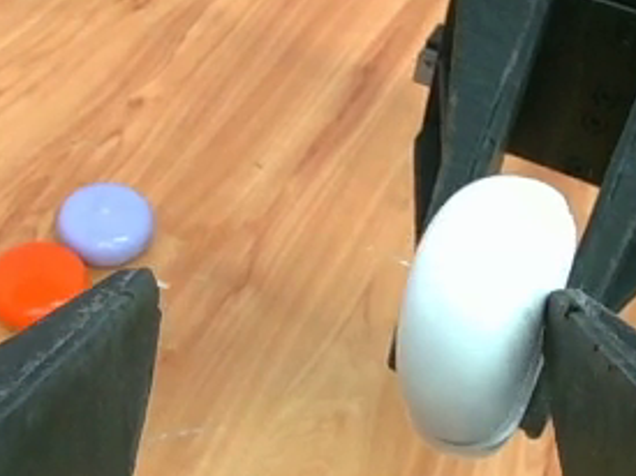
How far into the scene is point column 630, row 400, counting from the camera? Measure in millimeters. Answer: 99 millimeters
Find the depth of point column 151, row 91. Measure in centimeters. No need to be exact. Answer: 57 centimeters
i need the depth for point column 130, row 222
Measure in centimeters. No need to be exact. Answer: 47 centimeters
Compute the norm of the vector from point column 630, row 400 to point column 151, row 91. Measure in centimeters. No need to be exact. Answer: 50 centimeters
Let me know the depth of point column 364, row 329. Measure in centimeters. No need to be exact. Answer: 48 centimeters
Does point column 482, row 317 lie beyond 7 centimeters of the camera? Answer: yes
